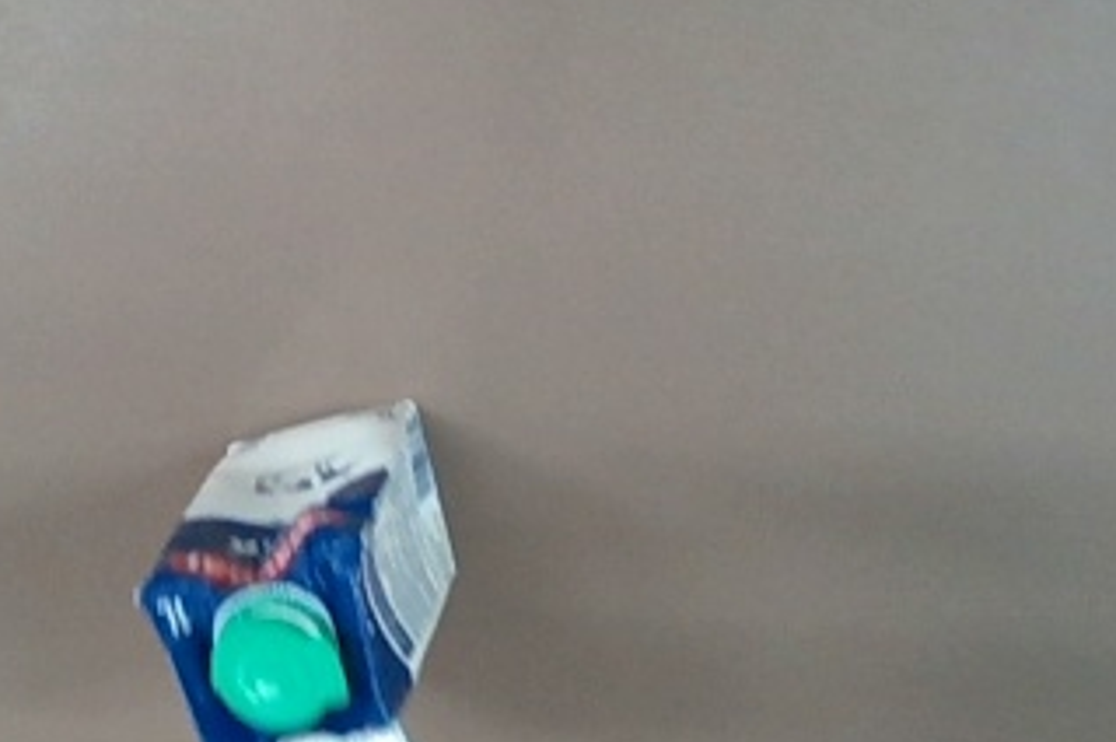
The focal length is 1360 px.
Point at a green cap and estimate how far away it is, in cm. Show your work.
Pixel: (278, 670)
Edges: (256, 590), (292, 733)
Size in pixels = sqrt((292 - 256)^2 + (733 - 590)^2) = 147 px
Real size: about 3.6 cm
Distance = focal length * real size / size in pixels = 1360 * 3.6 / 147 = 33.3 cm
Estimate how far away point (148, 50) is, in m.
0.502
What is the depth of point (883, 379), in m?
0.500
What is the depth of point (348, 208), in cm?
50.5
